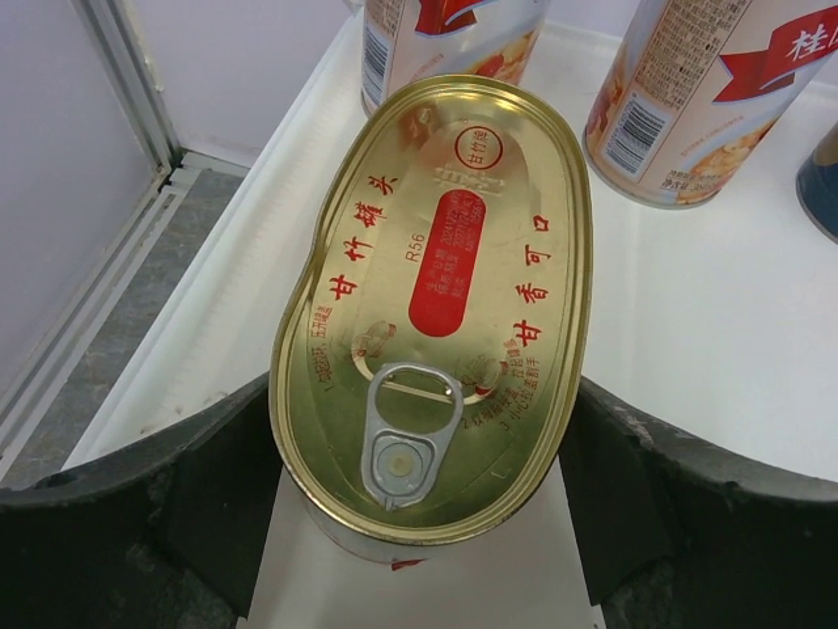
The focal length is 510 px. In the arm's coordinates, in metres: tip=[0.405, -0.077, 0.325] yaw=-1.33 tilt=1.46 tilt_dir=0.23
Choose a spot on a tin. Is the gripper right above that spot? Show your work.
Tin: pixel (426, 363)
Spot straight below the gripper: (419, 379)
Error right in the image: about -0.002 m
Error up in the image: about -0.011 m, ignoring height (the point only appears above the landing spot because of the viewpoint)
Image right, in the arm's axes = (cos(yaw), sin(yaw)) = (cos(-1.33), sin(-1.33)) = (0.238, -0.971)
Image up, in the arm's axes = (-sin(yaw), cos(yaw)) = (0.971, 0.238)
Move = error right * image right + error up * image up = -0.002 * (0.238, -0.971) + (-0.011) * (0.971, 0.238) = (-0.011, -0.001) m
New position = tip + move = (0.405, -0.077) + (-0.011, -0.001) = (0.394, -0.078) m
Length of the move = sqrt((-0.011)^2 + (-0.001)^2) = 0.011 m
Lined up (within 0.02 m)? 0.011 < 0.02, so yes
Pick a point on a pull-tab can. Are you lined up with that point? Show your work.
Pull-tab can: pixel (417, 39)
Spot straight below the gripper: (419, 379)
Error right in the image: about -0.006 m
Error up in the image: about 0.103 m
Image right, in the arm's axes = (cos(yaw), sin(yaw)) = (cos(-1.33), sin(-1.33)) = (0.238, -0.971)
Image up, in the arm's axes = (-sin(yaw), cos(yaw)) = (0.971, 0.238)
Move = error right * image right + error up * image up = -0.006 * (0.238, -0.971) + 0.103 * (0.971, 0.238) = (0.099, 0.030) m
New position = tip + move = (0.405, -0.077) + (0.099, 0.030) = (0.504, -0.047) m
Length of the move = sqrt(0.099^2 + 0.030^2) = 0.103 m
Lined up (within 0.02 m)? 0.103 >= 0.02, so no
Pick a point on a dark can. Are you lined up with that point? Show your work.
Dark can: pixel (816, 164)
Spot straight below the gripper: (419, 379)
Error right in the image: about 0.163 m
Error up in the image: about 0.099 m
Image right, in the arm's axes = (cos(yaw), sin(yaw)) = (cos(-1.33), sin(-1.33)) = (0.238, -0.971)
Image up, in the arm's axes = (-sin(yaw), cos(yaw)) = (0.971, 0.238)
Move = error right * image right + error up * image up = 0.163 * (0.238, -0.971) + 0.099 * (0.971, 0.238) = (0.135, -0.135) m
New position = tip + move = (0.405, -0.077) + (0.135, -0.135) = (0.540, -0.212) m
Length of the move = sqrt(0.135^2 + (-0.135)^2) = 0.191 m
Lined up (within 0.02 m)? 0.191 >= 0.02, so no
